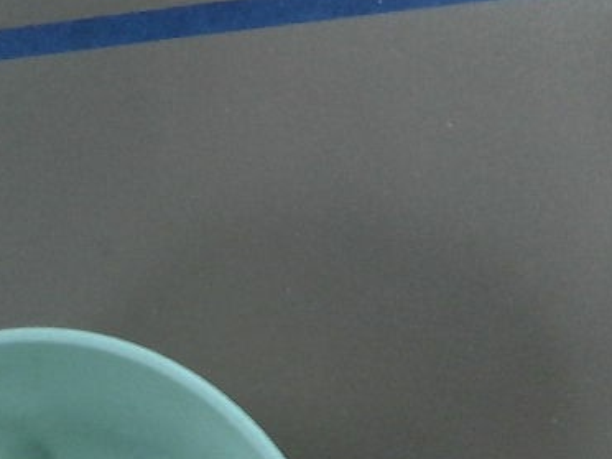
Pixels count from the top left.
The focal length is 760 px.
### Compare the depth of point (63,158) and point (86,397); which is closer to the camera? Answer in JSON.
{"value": "point (86,397)"}

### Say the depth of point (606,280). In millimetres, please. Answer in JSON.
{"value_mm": 201}

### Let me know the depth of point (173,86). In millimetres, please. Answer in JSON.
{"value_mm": 223}

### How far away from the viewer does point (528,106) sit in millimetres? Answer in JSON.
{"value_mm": 209}

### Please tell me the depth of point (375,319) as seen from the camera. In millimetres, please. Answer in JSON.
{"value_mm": 206}

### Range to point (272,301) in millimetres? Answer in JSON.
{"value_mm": 211}

